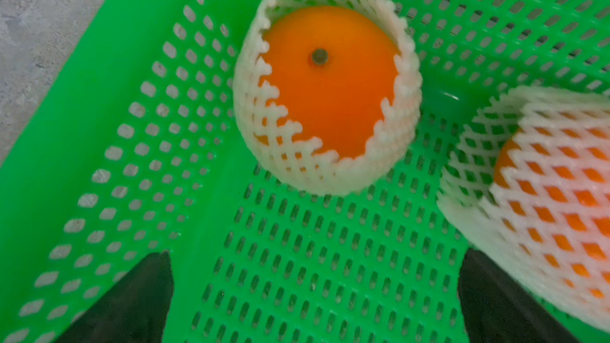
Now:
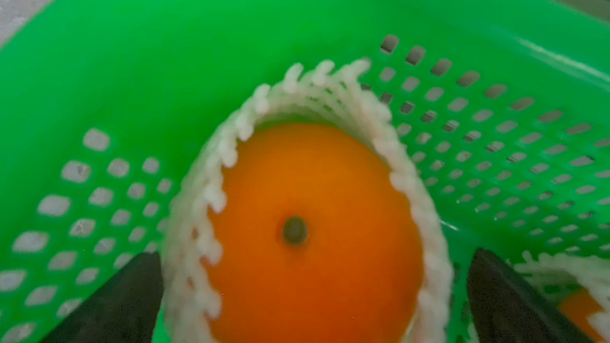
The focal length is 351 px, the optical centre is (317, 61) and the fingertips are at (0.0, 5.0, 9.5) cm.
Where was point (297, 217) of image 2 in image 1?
[321, 48]
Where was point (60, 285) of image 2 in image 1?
[172, 107]
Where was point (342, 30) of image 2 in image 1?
out of view
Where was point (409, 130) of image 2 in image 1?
[400, 7]
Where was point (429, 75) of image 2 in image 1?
out of view
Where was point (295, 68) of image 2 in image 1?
out of view
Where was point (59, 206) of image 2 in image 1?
[171, 50]
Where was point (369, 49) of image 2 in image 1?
out of view
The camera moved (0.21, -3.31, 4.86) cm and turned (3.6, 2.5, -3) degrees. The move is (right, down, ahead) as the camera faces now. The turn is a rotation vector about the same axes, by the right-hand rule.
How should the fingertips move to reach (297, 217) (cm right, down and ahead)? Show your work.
Same point in image 1: (321, 48)
Lens distortion: small
Corrected for the turn = (321, 48) rotated by (-3.6, -2.5, 3) degrees = (306, 70)
Disparity in y = 70 - 217 = -147 px
Pixels from centre = 70 - 61 = 9 px
Depth = (focal length * move down - pixels from centre * move ahead) / disparity = (351 * (-3.31) - 9 * 4.86) / (-147) = (-1161.81 - 43.74) / (-147) = -1205.55 / (-147) = 8.2 cm
Right of the camera ≈ -0.5 cm
Down from the camera ≈ 3.4 cm
From the fingertips = (right, down, depth) - fingertips = (-0.5, 3.4, 8.2) - (0.0, 5.0, 9.5) = (-0.5, -1.6, -1.3) cm
Between the fingers? no
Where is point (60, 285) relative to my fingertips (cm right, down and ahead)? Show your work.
Same point in image 1: (172, 107)
Lens distortion: small
Corrected for the turn = (172, 107) rotated by (-3.6, -2.5, 3) degrees = (149, 122)
Disparity in y = 122 - 285 = -163 px
Pixels from centre = 122 - 61 = 61 px
Depth = (focal length * move down - pixels from centre * move ahead) / disparity = (351 * (-3.31) - 61 * 4.86) / (-163) = (-1161.81 - 296.46) / (-163) = -1458.27 / (-163) = 8.9 cm
Right of the camera ≈ -6.6 cm
Down from the camera ≈ 5.3 cm
From the fingertips = (right, down, depth) - fingertips = (-6.6, 5.3, 8.9) - (0.0, 5.0, 9.5) = (-6.6, 0.3, -0.6) cm
Between the fingers? no
